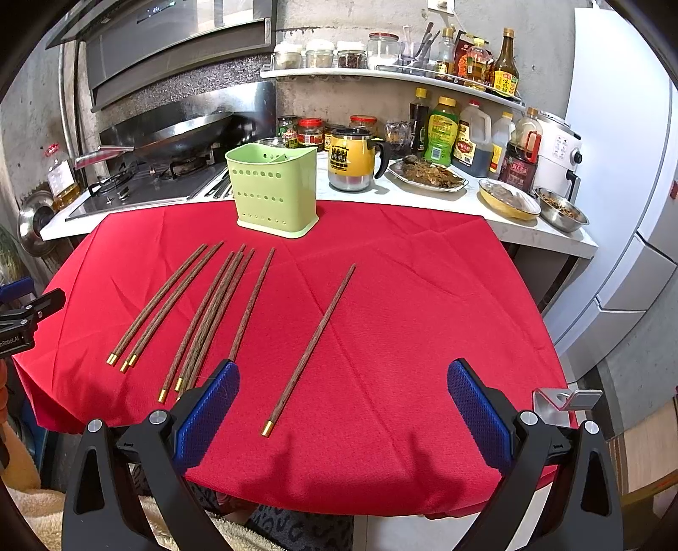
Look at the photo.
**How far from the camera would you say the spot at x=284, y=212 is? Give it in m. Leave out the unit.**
0.384

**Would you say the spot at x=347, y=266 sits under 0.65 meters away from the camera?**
Yes

